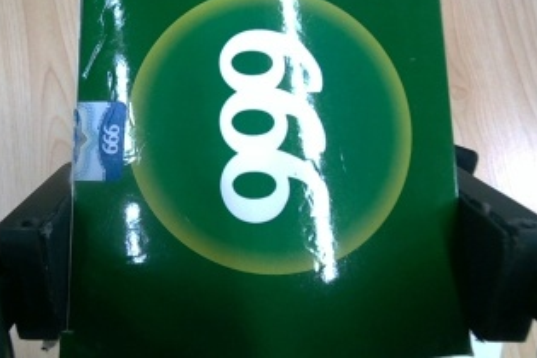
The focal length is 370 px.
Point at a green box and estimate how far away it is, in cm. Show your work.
Location: (266, 179)
Edge pixels: (75, 152), (452, 152)
Span in pixels = 452 - 75 = 377 px
Real span: about 7.8 cm
Depth = focal length * real span / span in pixels = 370 * 7.8 / 377 = 7.7 cm
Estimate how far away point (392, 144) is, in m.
0.076
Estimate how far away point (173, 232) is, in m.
0.074
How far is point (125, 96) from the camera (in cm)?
7.6
